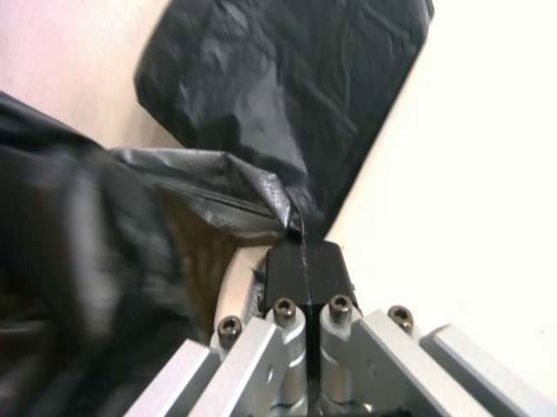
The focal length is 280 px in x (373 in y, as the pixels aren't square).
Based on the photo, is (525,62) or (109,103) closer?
(525,62)

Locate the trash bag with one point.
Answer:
(220,191)

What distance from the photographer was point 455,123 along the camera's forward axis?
0.341 meters

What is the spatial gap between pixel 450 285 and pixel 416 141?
144 mm

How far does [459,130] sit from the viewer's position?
0.340 meters

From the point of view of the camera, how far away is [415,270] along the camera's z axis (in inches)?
14.45

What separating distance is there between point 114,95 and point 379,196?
0.452m

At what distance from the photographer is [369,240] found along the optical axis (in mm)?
382

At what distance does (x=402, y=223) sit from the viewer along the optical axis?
14.47 inches

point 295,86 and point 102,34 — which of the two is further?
point 102,34

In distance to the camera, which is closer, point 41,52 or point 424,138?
point 424,138

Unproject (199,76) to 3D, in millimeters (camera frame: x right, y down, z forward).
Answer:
(-100, -127, 356)

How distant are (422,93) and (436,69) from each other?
0.026 m

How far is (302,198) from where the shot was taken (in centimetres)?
35.8

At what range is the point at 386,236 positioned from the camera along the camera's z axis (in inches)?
14.78

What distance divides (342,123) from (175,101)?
212 millimetres

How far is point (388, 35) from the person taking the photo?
0.328 m

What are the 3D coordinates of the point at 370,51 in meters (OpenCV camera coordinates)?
(0.109, -0.142, 0.333)
